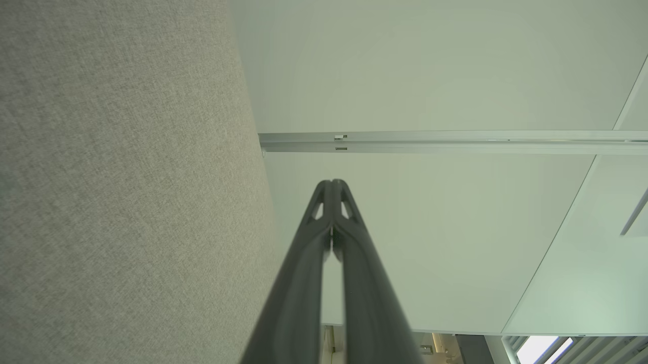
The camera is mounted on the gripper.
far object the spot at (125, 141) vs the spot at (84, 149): The spot at (125, 141)
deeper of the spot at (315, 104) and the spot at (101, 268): The spot at (315, 104)
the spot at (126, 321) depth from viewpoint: 155 mm
